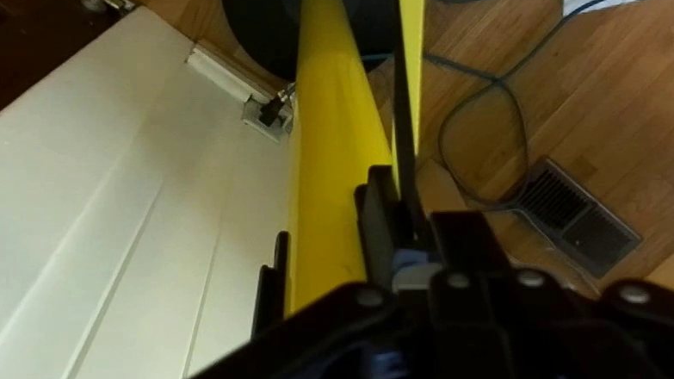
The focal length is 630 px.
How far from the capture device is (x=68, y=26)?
970mm

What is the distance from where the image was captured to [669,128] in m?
1.309

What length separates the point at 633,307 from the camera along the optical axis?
116mm

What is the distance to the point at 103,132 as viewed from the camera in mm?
745

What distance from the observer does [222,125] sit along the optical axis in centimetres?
102.7

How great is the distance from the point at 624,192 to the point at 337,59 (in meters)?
1.041

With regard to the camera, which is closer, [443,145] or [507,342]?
[507,342]

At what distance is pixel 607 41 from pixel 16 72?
103.3cm

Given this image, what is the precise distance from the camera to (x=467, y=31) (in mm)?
1206

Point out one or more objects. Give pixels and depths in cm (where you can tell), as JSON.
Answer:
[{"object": "vent", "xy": [575, 216], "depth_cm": 137.8}, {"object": "loose cord", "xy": [500, 83]}]

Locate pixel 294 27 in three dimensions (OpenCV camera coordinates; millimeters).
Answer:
(-78, -302, 1169)

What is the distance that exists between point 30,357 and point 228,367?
1.322ft

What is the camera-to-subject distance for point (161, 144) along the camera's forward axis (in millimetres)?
826

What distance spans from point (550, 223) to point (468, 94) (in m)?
0.359

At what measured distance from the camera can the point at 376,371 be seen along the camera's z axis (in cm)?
12.3

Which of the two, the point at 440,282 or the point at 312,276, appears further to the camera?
the point at 312,276

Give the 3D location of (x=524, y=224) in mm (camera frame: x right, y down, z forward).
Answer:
(417, 77, 1396)

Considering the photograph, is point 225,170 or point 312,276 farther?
point 225,170
